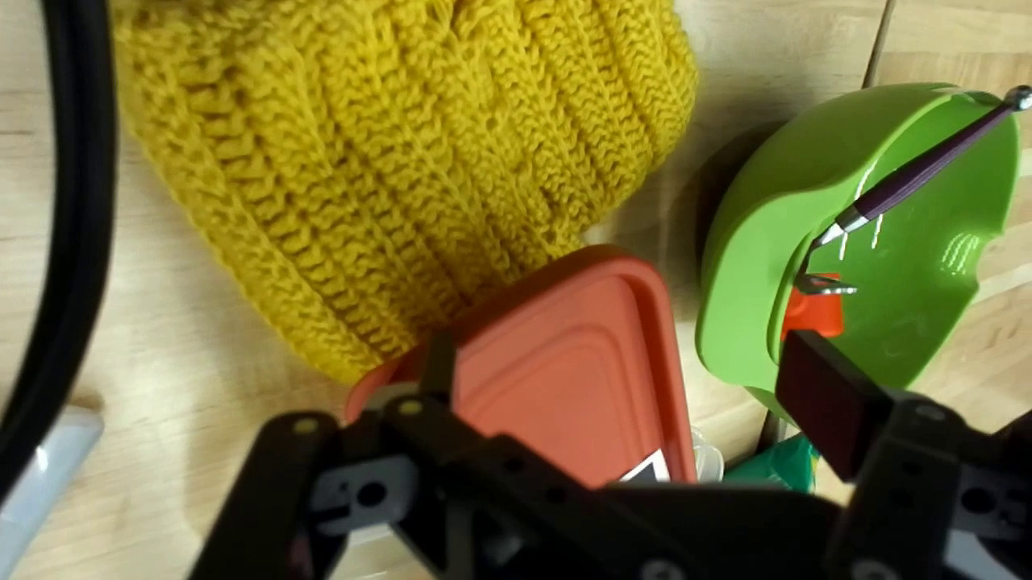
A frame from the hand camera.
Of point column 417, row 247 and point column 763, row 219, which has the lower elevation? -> Point column 417, row 247
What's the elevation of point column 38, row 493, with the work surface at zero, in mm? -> About 18 millimeters
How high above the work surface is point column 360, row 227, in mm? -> About 41 millimeters
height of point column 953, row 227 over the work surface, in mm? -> About 67 millimeters
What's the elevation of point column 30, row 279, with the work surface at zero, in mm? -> About 0 millimeters
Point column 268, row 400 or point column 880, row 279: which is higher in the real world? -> Point column 880, row 279
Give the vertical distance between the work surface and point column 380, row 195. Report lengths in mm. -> About 38 millimeters
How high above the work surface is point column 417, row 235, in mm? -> About 42 millimeters
